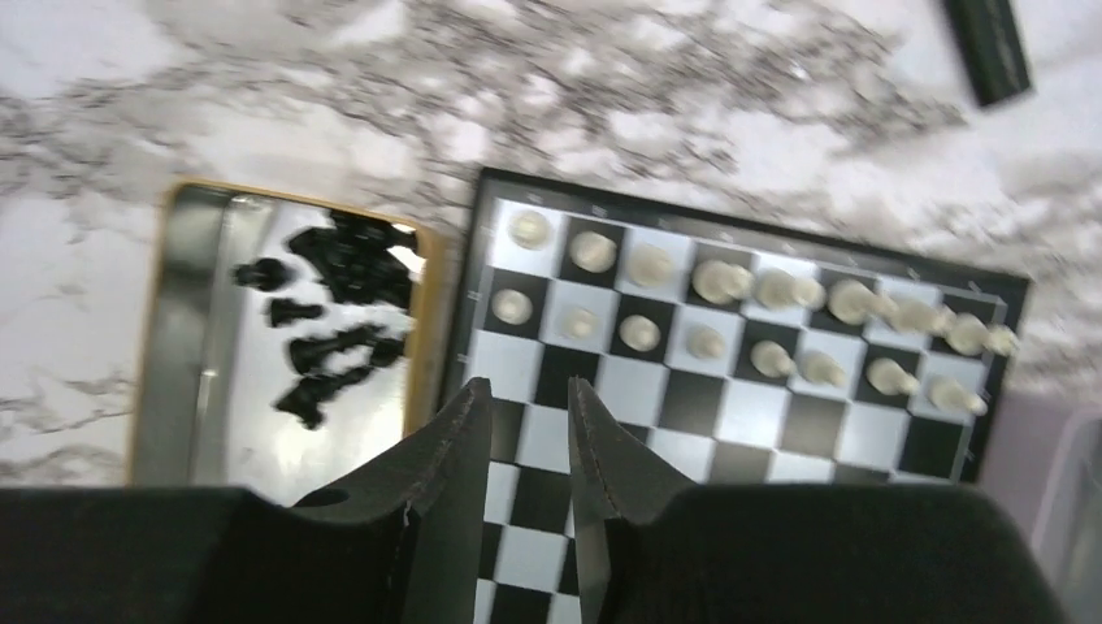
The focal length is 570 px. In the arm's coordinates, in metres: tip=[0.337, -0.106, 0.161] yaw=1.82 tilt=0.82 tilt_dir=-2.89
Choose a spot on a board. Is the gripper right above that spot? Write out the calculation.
Board: pixel (743, 428)
Where the gripper would land: (538, 343)
Error right in the image ≈ 0.103 m
Error up in the image ≈ -0.042 m
Image right, in the arm's axes = (cos(yaw), sin(yaw)) = (cos(1.82), sin(1.82)) = (-0.247, 0.969)
Image up, in the arm's axes = (-sin(yaw), cos(yaw)) = (-0.969, -0.247)
Move = error right × image right + error up × image up = 0.103 × (-0.247, 0.969) + (-0.042) × (-0.969, -0.247) = (0.015, 0.110) m
New position = tip + move = (0.337, -0.106) + (0.015, 0.110) = (0.352, 0.004) m
Length of the move = √(0.015² + 0.110²) = 0.111 m
Lined up (within 0.02 m)? 0.111 ≥ 0.02, so no
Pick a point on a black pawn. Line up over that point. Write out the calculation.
Black pawn: pixel (265, 276)
Where the gripper would land: (538, 343)
Error right in the image ≈ -0.137 m
Error up in the image ≈ 0.033 m
Image right, in the arm's axes = (cos(yaw), sin(yaw)) = (cos(1.82), sin(1.82)) = (-0.247, 0.969)
Image up, in the arm's axes = (-sin(yaw), cos(yaw)) = (-0.969, -0.247)
Move = error right × image right + error up × image up = -0.137 × (-0.247, 0.969) + 0.033 × (-0.969, -0.247) = (0.002, -0.141) m
New position = tip + move = (0.337, -0.106) + (0.002, -0.141) = (0.339, -0.247) m
Length of the move = √(0.002² + (-0.141)²) = 0.141 m
Lined up before the move (within 0.02 m)? 0.141 ≥ 0.02, so no
